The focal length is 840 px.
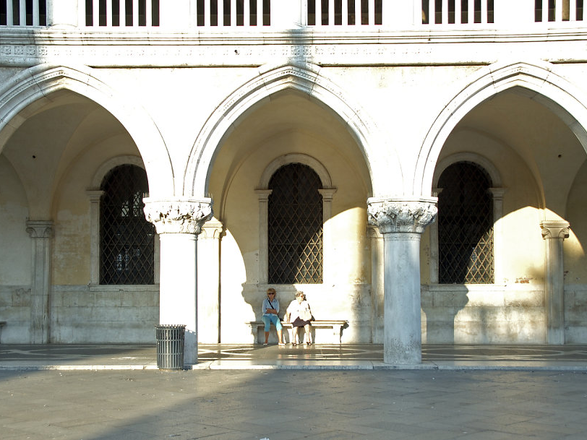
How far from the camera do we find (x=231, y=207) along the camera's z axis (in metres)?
18.0

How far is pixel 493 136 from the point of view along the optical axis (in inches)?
695

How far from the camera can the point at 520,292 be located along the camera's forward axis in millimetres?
17477

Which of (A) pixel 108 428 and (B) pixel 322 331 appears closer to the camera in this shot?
(A) pixel 108 428

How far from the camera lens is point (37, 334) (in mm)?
17741

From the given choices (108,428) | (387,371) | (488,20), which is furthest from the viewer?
(488,20)

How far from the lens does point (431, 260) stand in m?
17.7

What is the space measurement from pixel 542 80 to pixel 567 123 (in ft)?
2.93

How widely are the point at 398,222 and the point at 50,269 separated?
8364mm

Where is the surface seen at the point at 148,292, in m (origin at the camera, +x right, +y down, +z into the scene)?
(-3.07, 1.54, 17.85)

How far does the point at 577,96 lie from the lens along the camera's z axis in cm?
1331

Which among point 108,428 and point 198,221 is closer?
point 108,428

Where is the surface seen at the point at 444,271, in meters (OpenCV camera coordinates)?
(3.18, 1.08, 17.80)

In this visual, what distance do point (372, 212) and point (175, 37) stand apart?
4.22 metres

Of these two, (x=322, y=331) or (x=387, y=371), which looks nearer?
(x=387, y=371)

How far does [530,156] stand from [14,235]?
1097 centimetres

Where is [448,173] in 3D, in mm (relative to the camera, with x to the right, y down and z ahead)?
(3300, -1000, 17974)

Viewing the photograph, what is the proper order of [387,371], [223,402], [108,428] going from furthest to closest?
[387,371]
[223,402]
[108,428]

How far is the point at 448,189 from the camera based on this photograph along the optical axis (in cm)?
1794

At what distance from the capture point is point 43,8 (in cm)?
1671

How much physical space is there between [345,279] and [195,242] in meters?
4.98

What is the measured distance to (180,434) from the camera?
776 centimetres

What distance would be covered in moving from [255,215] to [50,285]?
4611 millimetres
